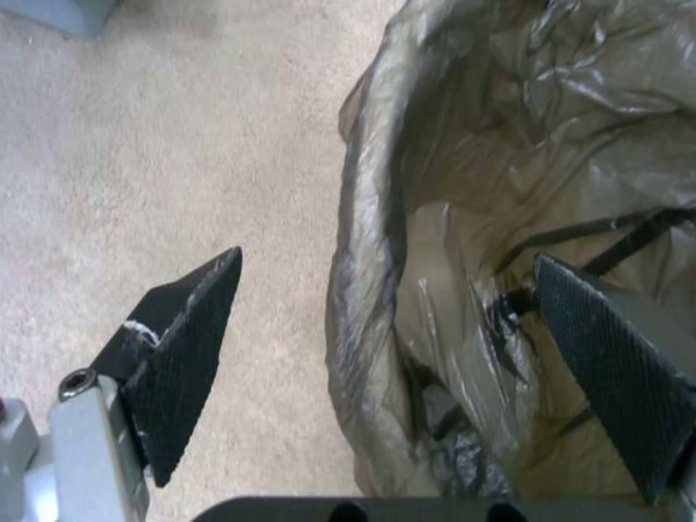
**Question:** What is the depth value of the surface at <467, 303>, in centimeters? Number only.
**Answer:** 37.0

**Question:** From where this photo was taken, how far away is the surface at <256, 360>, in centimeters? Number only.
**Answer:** 33.9

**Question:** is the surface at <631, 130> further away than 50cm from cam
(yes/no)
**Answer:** no

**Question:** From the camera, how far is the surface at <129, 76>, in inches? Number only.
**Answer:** 16.2

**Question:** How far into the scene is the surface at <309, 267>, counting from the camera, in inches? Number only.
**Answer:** 14.7

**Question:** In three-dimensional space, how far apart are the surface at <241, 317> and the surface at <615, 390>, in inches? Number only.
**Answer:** 12.3

